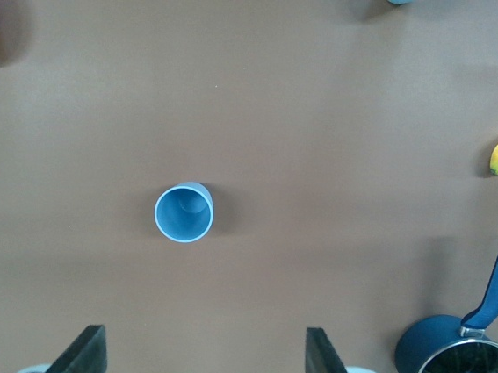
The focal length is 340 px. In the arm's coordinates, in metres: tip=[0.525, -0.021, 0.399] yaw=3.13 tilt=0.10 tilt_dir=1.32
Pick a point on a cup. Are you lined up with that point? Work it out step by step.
Cup: at (185, 206)
Where the gripper would land: (228, 195)
Gap right in the picture ~ -0.069 m
Gap up in the picture ~ -0.016 m
Picture right, in the arm's axes = (cos(yaw), sin(yaw)) = (cos(3.13), sin(3.13)) = (-1.000, 0.012)
Picture up, in the arm's axes = (-sin(yaw), cos(yaw)) = (-0.012, -1.000)
Move = gap right * picture right + gap up * picture up = -0.069 * (-1.000, 0.012) + (-0.016) * (-0.012, -1.000) = (0.069, 0.015) m
New position = tip + move = (0.525, -0.021) + (0.069, 0.015) = (0.594, -0.006) m
Length of the move = sqrt(0.069**2 + 0.015**2) = 0.071 m
Lined up (within 0.02 m)? 0.071 >= 0.02, so no
